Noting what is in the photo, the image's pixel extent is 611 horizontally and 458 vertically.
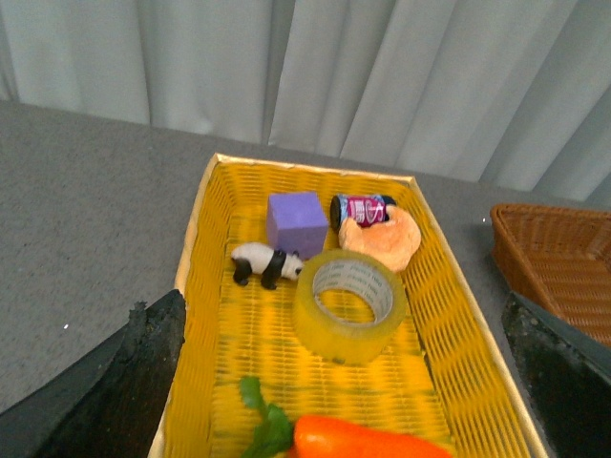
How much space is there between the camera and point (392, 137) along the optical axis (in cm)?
62.9

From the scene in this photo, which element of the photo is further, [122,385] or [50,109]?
[50,109]

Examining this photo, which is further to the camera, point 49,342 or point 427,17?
point 427,17

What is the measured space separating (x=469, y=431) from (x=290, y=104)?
47.7 centimetres

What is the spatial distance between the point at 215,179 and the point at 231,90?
189mm

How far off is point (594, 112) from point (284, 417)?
68.2 cm

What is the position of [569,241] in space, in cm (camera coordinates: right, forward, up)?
(39.8, 56.8, -1.1)

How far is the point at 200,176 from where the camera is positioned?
1.793 feet

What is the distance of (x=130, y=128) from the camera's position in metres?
0.605

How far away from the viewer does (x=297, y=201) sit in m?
0.436

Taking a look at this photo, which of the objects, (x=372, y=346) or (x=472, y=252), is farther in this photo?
(x=472, y=252)

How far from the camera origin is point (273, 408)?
11.03 inches

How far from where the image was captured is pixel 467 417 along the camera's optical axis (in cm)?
33.3

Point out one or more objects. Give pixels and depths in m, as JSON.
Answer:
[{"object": "tape", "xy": [348, 305], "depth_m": 0.424}]

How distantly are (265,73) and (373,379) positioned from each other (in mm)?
446

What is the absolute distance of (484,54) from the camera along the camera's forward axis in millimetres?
539

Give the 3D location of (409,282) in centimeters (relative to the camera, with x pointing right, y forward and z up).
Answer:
(12.4, 45.4, -5.7)

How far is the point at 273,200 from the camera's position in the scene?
431mm
